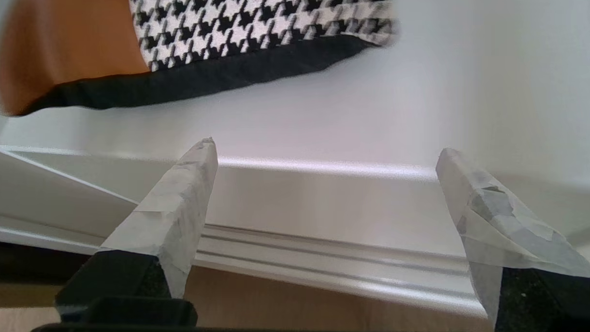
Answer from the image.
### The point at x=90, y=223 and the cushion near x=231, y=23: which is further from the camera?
Probably the point at x=90, y=223.

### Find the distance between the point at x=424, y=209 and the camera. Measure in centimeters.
Roughly 65.2 cm from the viewpoint.

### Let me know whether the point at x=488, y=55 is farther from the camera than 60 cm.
No.

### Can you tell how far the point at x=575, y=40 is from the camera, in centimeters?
That's 24.5 cm.

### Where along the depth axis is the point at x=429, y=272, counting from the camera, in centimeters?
Somewhere near 62.1 cm.

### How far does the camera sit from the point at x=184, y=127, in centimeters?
Looks like 33.8 cm.

